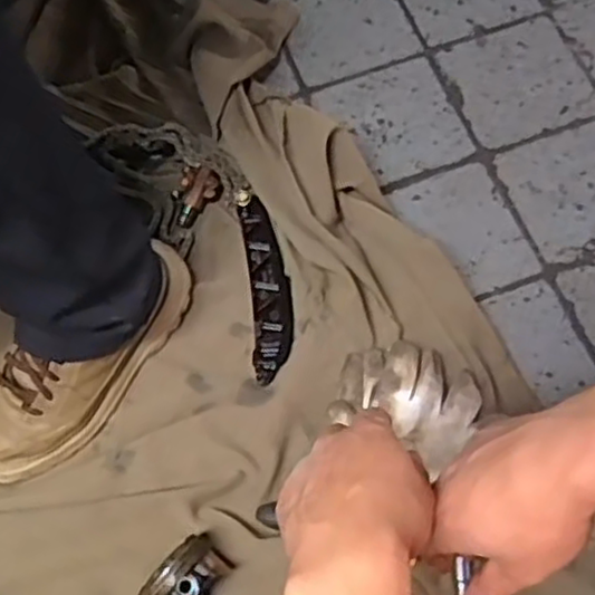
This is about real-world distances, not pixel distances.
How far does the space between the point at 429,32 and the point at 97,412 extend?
56.5 centimetres

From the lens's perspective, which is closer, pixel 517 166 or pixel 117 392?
pixel 117 392

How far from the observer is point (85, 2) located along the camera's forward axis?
2.899ft

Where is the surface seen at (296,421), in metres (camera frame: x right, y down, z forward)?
(-0.002, 0.118, 0.742)

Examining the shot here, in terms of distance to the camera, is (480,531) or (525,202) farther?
(525,202)

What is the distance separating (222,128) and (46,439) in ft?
1.22

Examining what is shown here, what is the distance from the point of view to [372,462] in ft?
1.42

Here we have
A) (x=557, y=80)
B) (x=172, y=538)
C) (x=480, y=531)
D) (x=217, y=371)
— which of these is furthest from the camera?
(x=557, y=80)

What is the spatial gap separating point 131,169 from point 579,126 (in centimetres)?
48.6

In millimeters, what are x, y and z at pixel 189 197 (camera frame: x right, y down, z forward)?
(-115, -107, 821)

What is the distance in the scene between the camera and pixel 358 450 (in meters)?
0.44

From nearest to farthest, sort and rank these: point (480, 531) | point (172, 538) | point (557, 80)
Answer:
point (480, 531), point (172, 538), point (557, 80)

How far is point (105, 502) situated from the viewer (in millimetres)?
714

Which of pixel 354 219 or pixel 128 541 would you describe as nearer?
pixel 128 541

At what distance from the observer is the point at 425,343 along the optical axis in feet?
2.50

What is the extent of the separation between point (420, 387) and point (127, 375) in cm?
28.1

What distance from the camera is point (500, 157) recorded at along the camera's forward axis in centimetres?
84.3

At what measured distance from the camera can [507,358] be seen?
29.69 inches

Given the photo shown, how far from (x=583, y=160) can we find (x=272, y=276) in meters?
0.35

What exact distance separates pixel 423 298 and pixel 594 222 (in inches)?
7.70

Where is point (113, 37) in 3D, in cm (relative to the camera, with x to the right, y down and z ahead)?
(-21.3, -30.1, 88.9)

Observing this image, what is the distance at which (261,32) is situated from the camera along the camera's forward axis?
0.89 meters

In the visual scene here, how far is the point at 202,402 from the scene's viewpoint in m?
0.74
